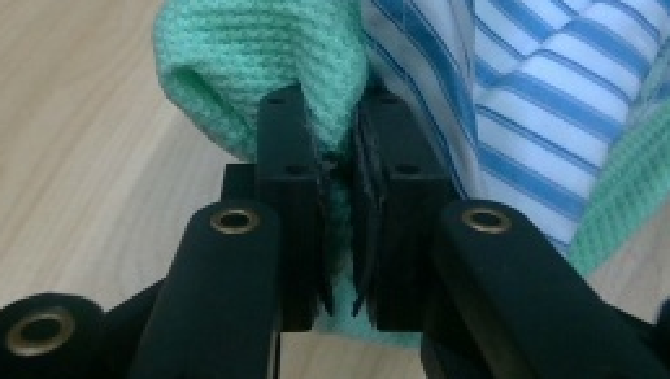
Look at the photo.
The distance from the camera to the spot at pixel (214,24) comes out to 103 millimeters.
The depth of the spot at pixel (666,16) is 118 millimeters.
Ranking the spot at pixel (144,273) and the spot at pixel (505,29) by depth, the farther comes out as the spot at pixel (144,273).
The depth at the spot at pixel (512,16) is 117 millimeters.
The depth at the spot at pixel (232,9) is 102 millimeters.
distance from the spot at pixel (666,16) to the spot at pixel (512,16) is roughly 31 millimeters
